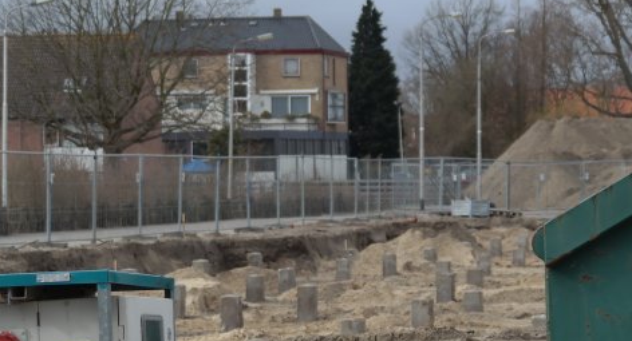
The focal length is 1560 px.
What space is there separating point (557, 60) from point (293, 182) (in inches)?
1479

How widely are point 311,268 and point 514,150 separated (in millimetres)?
25562

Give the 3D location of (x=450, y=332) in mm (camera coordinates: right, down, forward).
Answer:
(1605, 1941, 18775)

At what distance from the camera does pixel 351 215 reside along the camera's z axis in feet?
164

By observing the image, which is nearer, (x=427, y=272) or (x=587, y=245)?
(x=587, y=245)

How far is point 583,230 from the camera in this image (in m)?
5.79

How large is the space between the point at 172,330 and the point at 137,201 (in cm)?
2782

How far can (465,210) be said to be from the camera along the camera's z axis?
51.8 metres

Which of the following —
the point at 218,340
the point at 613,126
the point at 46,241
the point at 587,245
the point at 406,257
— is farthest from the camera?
the point at 613,126

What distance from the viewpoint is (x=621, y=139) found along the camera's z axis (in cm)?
6136

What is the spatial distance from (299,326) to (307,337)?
3664 millimetres

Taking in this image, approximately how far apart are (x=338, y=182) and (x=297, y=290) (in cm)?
2780

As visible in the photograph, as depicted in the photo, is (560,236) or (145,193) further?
(145,193)

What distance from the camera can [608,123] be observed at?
204 ft

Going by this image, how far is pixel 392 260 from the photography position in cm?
3134

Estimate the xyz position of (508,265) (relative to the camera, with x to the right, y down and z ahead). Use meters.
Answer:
(4.39, 2.18, 36.09)

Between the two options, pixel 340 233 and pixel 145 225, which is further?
pixel 340 233

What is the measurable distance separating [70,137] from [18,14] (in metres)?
4.82

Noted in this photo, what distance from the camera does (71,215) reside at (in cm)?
3195

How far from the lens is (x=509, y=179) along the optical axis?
57.4m

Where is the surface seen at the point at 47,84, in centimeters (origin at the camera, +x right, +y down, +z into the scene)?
(-882, -282, 5074)

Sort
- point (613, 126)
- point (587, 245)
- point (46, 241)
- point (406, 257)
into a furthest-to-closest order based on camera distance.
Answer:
point (613, 126) → point (406, 257) → point (46, 241) → point (587, 245)

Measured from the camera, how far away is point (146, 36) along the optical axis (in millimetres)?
50755
